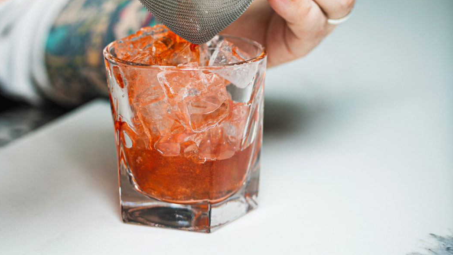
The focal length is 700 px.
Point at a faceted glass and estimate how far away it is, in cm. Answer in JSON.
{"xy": [187, 128], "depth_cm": 34.7}
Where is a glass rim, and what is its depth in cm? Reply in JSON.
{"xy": [187, 68], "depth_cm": 33.6}
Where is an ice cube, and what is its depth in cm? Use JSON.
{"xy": [196, 96], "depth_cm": 34.4}
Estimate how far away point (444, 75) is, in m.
0.552
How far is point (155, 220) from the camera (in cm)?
36.6
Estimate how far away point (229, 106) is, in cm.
35.4
